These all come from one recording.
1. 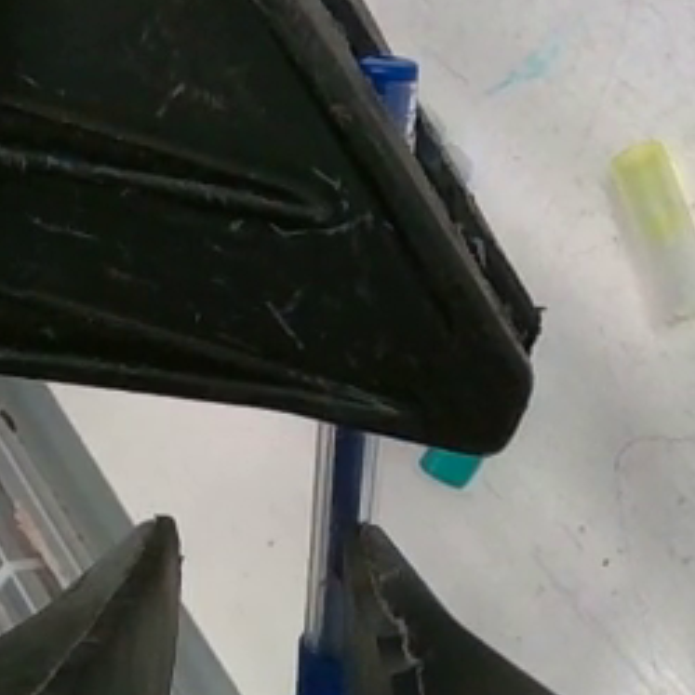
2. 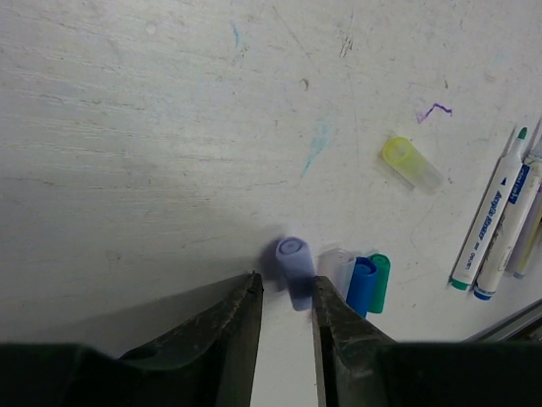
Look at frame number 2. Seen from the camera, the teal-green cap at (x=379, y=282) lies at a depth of 0.19 m.
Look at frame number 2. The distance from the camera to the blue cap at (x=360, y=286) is 0.18 m.
